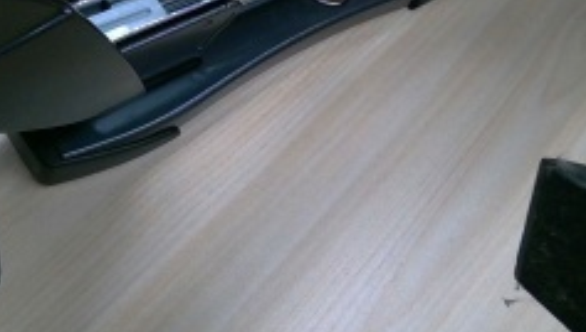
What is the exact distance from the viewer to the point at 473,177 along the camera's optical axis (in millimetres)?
231

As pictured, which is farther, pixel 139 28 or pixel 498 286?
pixel 498 286

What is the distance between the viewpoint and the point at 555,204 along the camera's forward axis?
88mm

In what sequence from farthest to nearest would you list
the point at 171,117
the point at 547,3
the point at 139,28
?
the point at 547,3 → the point at 171,117 → the point at 139,28

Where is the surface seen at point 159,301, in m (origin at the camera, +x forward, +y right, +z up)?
(0.166, -0.043, -0.043)

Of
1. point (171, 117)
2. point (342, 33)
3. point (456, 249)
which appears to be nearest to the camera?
point (171, 117)

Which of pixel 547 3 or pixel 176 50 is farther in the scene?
pixel 547 3

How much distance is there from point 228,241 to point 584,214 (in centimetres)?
11.9

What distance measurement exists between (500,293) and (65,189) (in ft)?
0.537

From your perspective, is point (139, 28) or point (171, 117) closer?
point (139, 28)

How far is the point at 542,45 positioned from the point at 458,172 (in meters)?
0.093

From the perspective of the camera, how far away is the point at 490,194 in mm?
230

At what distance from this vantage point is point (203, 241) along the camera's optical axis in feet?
0.584

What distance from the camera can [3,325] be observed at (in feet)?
0.479

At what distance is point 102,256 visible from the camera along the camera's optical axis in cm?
16.4

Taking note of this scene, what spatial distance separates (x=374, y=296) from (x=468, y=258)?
44 millimetres

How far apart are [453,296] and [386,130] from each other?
0.224 feet

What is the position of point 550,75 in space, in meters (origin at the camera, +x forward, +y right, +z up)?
(0.271, 0.119, 0.042)

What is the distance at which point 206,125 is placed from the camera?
7.69 inches

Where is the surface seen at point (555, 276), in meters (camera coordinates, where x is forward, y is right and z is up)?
(0.089, 0.040, -0.017)

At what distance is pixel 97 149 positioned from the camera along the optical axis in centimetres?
16.6

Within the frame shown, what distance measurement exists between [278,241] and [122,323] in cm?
6.0

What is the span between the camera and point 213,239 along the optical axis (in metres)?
0.180
